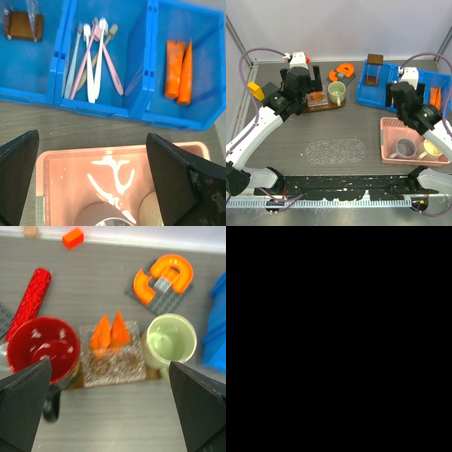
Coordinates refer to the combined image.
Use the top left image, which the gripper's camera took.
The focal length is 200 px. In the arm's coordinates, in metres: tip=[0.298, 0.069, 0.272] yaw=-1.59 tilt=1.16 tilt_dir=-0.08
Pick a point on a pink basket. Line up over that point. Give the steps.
Pink basket: pixel (119, 151)
Spot straight below the gripper: (77, 156)
Offset right in the picture ≈ 0.075 m
Offset up in the picture ≈ 0.009 m
Picture right, in the arm's axes = (cos(yaw), sin(yaw)) = (cos(-1.59), sin(-1.59)) = (-0.019, -1.000)
Picture up, in the arm's axes = (-sin(yaw), cos(yaw)) = (1.000, -0.019)
Move = offset right × picture right + offset up × picture up = 0.075 × (-0.019, -1.000) + 0.009 × (1.000, -0.019) = (0.008, -0.075) m
Goal = tip + move = (0.298, 0.069) + (0.008, -0.075) = (0.306, -0.006) m
Length of the move = √(0.008² + (-0.075)²) = 0.075 m
Lined up before moving (within 0.02 m)? 0.075 ≥ 0.02, so no
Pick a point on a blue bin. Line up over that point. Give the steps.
Blue bin: pixel (11, 92)
Spot straight below the gripper: (77, 156)
Offset right in the picture ≈ -0.118 m
Offset up in the picture ≈ 0.107 m
Picture right, in the arm's axes = (cos(yaw), sin(yaw)) = (cos(-1.59), sin(-1.59)) = (-0.019, -1.000)
Picture up, in the arm's axes = (-sin(yaw), cos(yaw)) = (1.000, -0.019)
Move = offset right × picture right + offset up × picture up = -0.118 × (-0.019, -1.000) + 0.107 × (1.000, -0.019) = (0.109, 0.116) m
Goal = tip + move = (0.298, 0.069) + (0.109, 0.116) = (0.407, 0.185) m
Length of the move = √(0.109² + 0.116²) = 0.159 m
Lined up before moving (within 0.02 m)? 0.159 ≥ 0.02, so no
